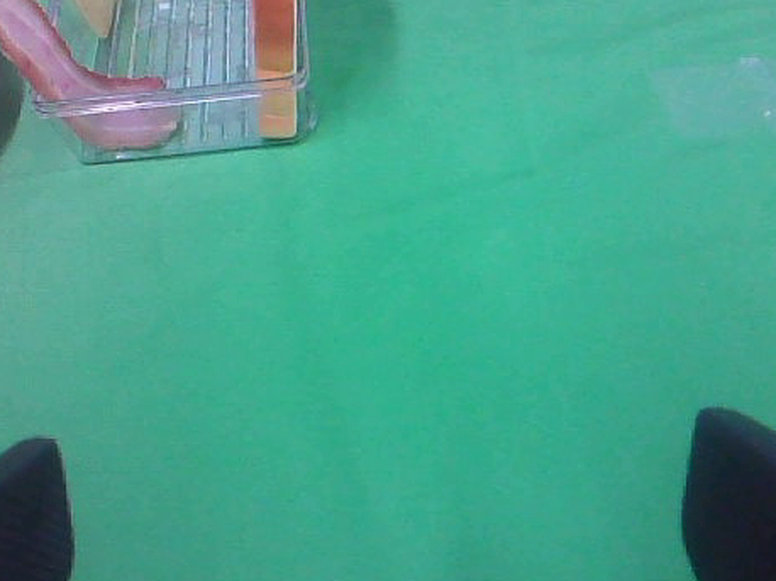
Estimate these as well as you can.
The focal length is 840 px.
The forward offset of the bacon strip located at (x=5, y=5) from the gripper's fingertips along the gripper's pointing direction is 11.9 inches.
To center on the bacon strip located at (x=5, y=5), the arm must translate left.
